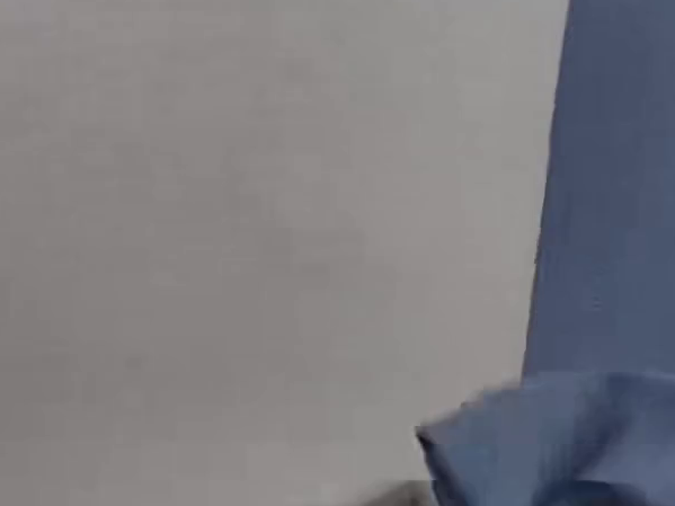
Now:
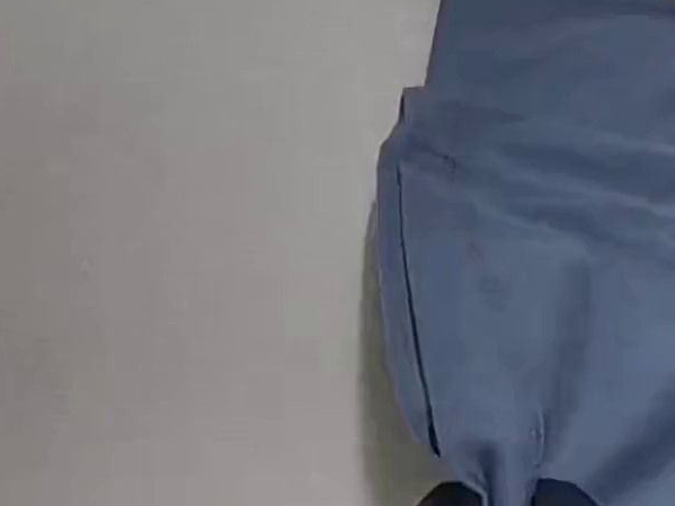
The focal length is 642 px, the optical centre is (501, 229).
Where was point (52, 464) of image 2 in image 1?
[214, 332]
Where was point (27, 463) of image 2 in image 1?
[185, 335]
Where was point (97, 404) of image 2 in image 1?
[262, 271]
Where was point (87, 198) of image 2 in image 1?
[233, 115]
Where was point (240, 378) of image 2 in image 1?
[411, 230]
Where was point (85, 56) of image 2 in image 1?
[210, 20]
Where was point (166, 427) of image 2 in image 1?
[339, 281]
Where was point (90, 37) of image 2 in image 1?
[213, 6]
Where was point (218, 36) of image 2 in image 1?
out of view
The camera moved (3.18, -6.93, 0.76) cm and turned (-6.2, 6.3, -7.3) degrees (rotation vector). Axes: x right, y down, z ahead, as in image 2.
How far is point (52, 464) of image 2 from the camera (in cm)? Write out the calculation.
Match in image 1: (214, 332)
Lens distortion: too large to triangulate
Estimated depth ≈ 15.1 cm
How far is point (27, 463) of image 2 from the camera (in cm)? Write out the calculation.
Match in image 1: (185, 335)
Lens distortion: too large to triangulate
Estimated depth ≈ 14.8 cm
